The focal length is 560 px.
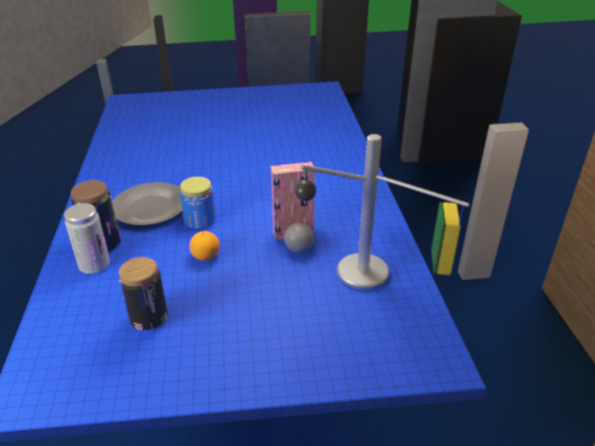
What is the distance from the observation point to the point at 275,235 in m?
1.28

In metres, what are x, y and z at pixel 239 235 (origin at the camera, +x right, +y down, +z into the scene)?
(-0.136, 0.030, 1.299)

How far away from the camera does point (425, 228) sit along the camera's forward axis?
290.5 cm

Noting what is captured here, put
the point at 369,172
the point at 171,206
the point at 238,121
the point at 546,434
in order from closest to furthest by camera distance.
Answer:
the point at 369,172 → the point at 171,206 → the point at 238,121 → the point at 546,434

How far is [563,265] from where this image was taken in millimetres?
2352

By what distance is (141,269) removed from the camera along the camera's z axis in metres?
1.00

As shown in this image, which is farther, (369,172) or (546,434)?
(546,434)

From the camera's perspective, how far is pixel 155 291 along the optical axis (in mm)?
1011

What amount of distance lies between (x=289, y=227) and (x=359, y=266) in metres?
0.17

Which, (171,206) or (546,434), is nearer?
(171,206)

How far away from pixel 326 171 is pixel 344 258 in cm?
27.6

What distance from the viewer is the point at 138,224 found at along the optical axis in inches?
51.41

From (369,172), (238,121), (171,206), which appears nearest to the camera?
(369,172)

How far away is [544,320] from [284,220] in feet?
5.23

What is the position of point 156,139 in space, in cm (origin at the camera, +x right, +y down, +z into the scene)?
(-43.6, -25.8, 170.2)

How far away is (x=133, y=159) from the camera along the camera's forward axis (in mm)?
1598

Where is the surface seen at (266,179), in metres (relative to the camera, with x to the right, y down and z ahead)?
(-0.083, -0.119, 1.506)

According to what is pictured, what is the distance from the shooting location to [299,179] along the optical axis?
1.20m

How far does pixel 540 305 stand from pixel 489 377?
503mm

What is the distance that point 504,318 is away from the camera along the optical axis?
94.03 inches

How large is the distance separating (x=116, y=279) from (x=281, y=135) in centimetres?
74.5

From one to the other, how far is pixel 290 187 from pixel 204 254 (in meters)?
0.23
